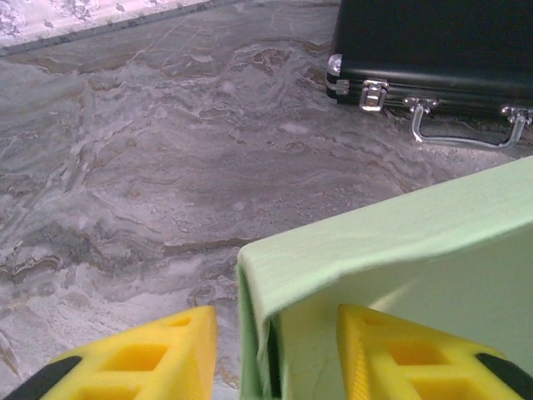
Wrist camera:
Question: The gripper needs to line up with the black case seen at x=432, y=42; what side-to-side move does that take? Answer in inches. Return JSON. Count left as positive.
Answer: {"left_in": -6.3}

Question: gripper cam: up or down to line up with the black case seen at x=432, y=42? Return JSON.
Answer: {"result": "up"}

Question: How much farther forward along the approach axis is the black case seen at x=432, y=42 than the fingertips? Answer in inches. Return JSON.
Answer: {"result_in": 11.8}

